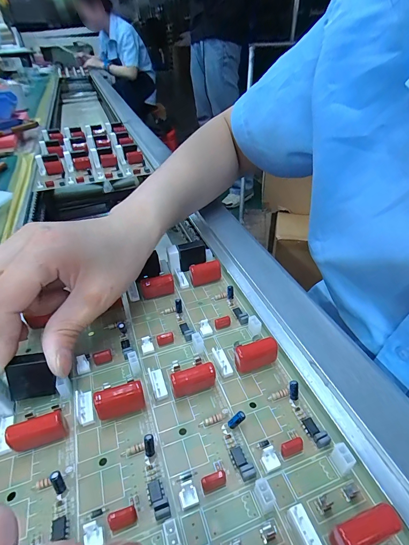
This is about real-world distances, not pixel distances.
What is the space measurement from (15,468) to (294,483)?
5.70 inches

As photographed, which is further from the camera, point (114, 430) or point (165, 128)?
point (165, 128)

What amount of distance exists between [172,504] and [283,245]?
778mm

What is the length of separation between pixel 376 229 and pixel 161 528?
0.215m

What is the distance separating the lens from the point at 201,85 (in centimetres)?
194.6

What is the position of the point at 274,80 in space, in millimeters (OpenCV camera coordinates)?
(62, -171, 275)

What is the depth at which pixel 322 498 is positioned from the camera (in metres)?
0.147

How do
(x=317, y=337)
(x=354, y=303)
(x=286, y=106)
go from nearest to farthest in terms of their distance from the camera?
1. (x=317, y=337)
2. (x=354, y=303)
3. (x=286, y=106)

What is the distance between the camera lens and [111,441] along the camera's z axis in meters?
0.172

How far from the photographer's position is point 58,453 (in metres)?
0.167

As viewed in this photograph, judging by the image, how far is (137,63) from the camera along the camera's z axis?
7.515ft

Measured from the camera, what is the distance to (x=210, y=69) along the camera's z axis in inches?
66.93

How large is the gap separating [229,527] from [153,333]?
0.127 m

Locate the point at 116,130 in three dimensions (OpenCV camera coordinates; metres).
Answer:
(-0.189, -0.305, 0.665)

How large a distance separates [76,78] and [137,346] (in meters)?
2.815

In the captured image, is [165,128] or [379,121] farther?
[165,128]

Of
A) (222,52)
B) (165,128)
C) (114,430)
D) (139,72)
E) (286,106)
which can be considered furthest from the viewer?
(139,72)

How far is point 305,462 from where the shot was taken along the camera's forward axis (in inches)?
6.29

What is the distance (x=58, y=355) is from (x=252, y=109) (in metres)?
0.271

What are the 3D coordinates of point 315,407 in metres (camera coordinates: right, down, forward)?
(0.065, 0.079, 0.181)

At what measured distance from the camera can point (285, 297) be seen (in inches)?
9.55

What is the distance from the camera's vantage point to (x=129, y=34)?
227.5 cm
